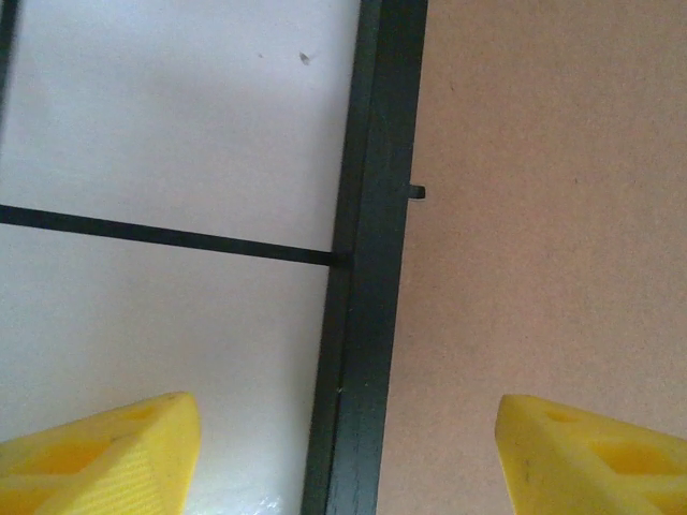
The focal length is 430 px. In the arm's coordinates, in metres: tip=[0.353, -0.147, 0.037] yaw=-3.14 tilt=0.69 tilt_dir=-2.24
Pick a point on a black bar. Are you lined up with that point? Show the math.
Black bar: at (46, 220)
Spot straight below the gripper: (304, 389)
Offset right in the image ~ -0.061 m
Offset up in the image ~ 0.042 m
Image right, in the arm's axes = (cos(yaw), sin(yaw)) = (cos(-3.14), sin(-3.14)) = (-1.000, -0.002)
Image up, in the arm's axes = (-sin(yaw), cos(yaw)) = (0.002, -1.000)
Move = offset right * image right + offset up * image up = -0.061 * (-1.000, -0.002) + 0.042 * (0.002, -1.000) = (0.061, -0.042) m
New position = tip + move = (0.353, -0.147) + (0.061, -0.042) = (0.414, -0.189) m
Length of the move = sqrt(0.061**2 + (-0.042)**2) = 0.074 m
Lined up (within 0.02 m)? 0.074 >= 0.02, so no
